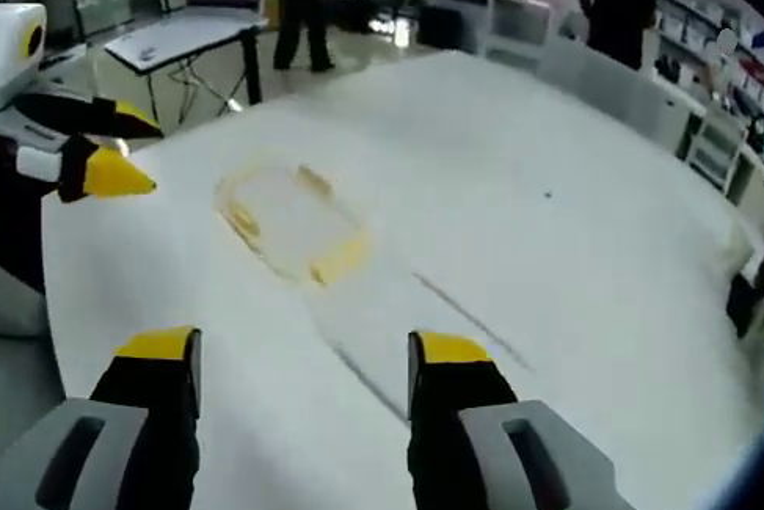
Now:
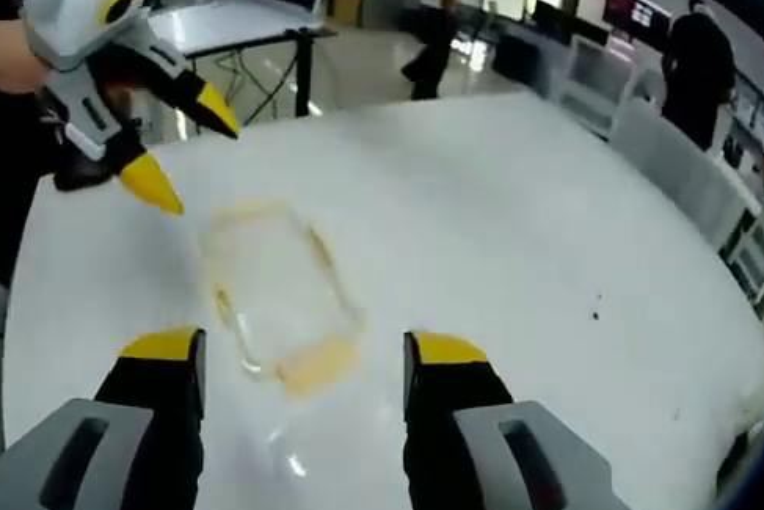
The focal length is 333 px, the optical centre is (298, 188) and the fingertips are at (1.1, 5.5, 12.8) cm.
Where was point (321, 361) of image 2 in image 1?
[342, 255]
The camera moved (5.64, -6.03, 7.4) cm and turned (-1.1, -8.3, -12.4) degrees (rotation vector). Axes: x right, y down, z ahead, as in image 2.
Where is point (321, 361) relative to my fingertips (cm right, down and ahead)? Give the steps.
Match in image 1: (342, 255)
Lens distortion: too large to triangulate
Estimated depth ≈ 23.5 cm
Right of the camera ≈ 1.8 cm
Down from the camera ≈ 13.5 cm
Offset = (right, down, depth) − fingertips = (1.8, 13.5, 23.5) − (1.1, 5.5, 12.8) = (0.7, 8.0, 10.7) cm
Is that point where the fingertips would close? no
